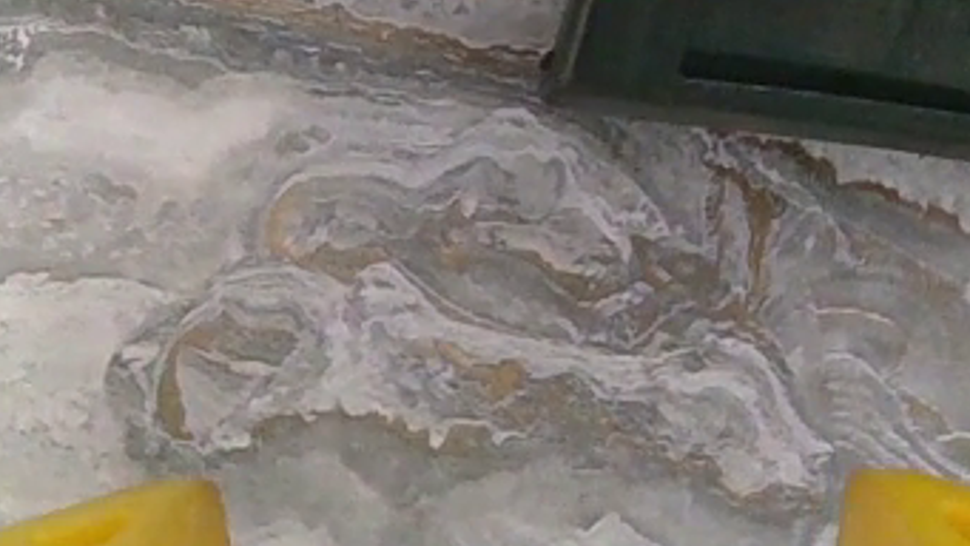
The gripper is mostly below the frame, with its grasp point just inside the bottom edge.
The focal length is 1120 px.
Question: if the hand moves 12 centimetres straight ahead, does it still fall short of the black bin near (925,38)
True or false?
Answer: false

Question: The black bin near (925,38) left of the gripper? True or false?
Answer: false

